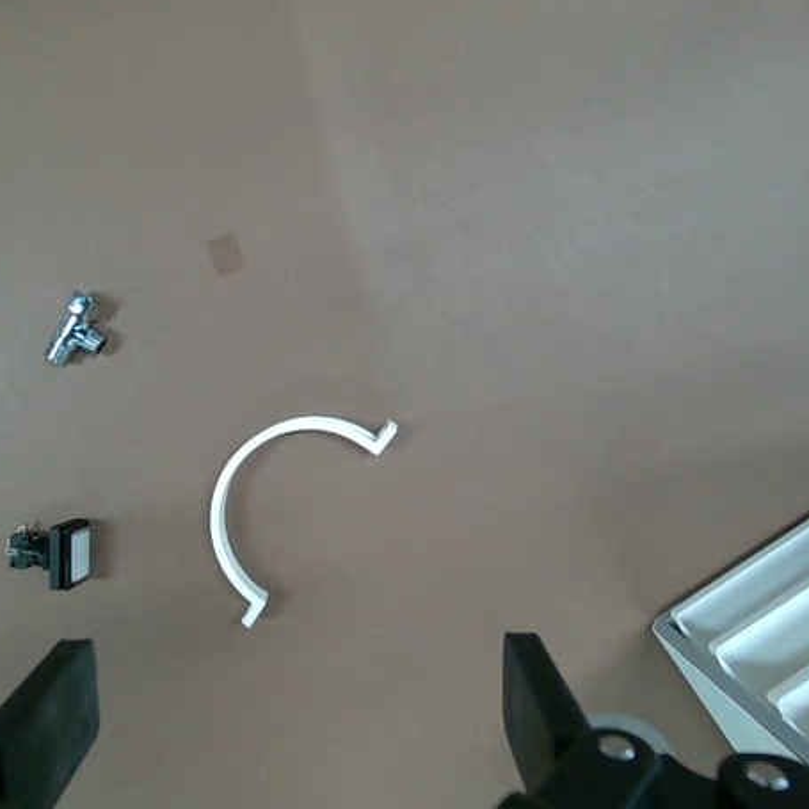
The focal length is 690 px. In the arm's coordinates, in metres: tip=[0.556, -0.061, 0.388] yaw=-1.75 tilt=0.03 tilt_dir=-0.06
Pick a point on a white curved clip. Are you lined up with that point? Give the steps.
White curved clip: at (299, 425)
Spot straight below the gripper: (336, 437)
Error right in the picture ≈ -0.029 m
Error up in the picture ≈ 0.011 m
Picture right, in the arm's axes = (cos(yaw), sin(yaw)) = (cos(-1.75), sin(-1.75)) = (-0.178, -0.984)
Picture up, in the arm's axes = (-sin(yaw), cos(yaw)) = (0.984, -0.178)
Move = error right · picture right + error up · picture up = -0.029 · (-0.178, -0.984) + 0.011 · (0.984, -0.178) = (0.016, 0.027) m
Target = tip + move = (0.556, -0.061) + (0.016, 0.027) = (0.572, -0.034) m
Distance to move = √(0.016² + 0.027²) = 0.031 m
Lined up (within 0.02 m)? 0.031 ≥ 0.02, so no
